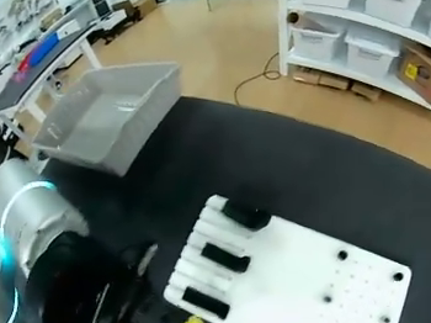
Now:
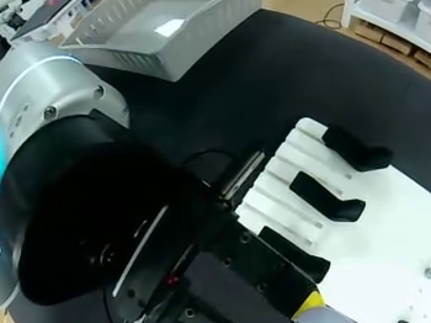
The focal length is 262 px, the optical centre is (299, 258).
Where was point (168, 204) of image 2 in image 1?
[110, 281]
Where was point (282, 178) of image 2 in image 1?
[200, 247]
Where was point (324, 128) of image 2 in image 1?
[225, 202]
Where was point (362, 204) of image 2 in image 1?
[247, 258]
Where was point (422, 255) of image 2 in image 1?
[317, 286]
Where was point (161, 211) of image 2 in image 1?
[106, 287]
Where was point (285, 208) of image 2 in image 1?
[204, 270]
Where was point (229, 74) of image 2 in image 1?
[160, 165]
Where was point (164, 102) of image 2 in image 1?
[116, 195]
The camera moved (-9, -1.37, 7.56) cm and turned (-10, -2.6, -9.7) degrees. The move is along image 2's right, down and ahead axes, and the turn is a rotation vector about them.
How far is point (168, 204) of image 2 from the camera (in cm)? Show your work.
In image 1: (110, 281)
Lens distortion: too large to triangulate
Estimated depth ≈ 10.7 cm
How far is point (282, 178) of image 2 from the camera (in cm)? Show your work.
In image 1: (200, 247)
Lens distortion: too large to triangulate
Estimated depth ≈ 24.7 cm
